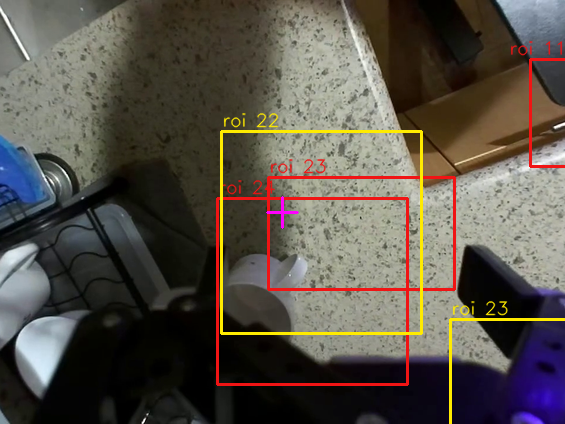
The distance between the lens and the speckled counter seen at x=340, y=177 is 50.2 cm.
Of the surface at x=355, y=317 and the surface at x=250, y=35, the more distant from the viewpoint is the surface at x=355, y=317.
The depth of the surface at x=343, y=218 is 52.0 cm.
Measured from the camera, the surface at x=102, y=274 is 52.4 cm away.
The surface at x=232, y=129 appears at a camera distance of 49.8 cm.
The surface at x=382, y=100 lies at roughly 47.1 cm from the camera.
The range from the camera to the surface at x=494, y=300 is 13.9 cm.
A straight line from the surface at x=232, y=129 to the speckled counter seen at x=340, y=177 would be 13.6 cm long.
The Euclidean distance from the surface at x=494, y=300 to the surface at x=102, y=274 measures 48.3 cm.
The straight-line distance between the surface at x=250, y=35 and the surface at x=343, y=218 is 23.2 cm.
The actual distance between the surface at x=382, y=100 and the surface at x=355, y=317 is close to 27.5 cm.
